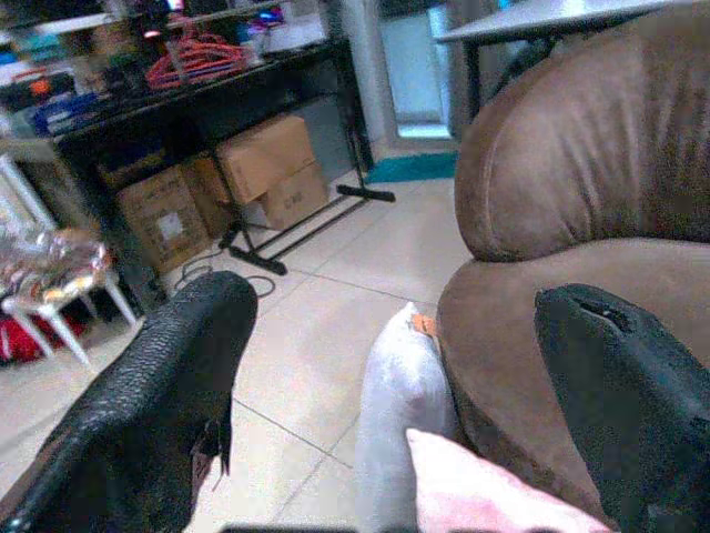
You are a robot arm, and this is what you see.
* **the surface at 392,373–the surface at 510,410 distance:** 18.2 cm
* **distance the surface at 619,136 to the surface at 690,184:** 13.5 cm
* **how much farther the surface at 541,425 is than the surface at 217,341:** 46.7 cm
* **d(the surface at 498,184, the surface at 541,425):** 39.8 cm
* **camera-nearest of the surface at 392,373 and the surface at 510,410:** the surface at 510,410
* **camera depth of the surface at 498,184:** 76.5 cm
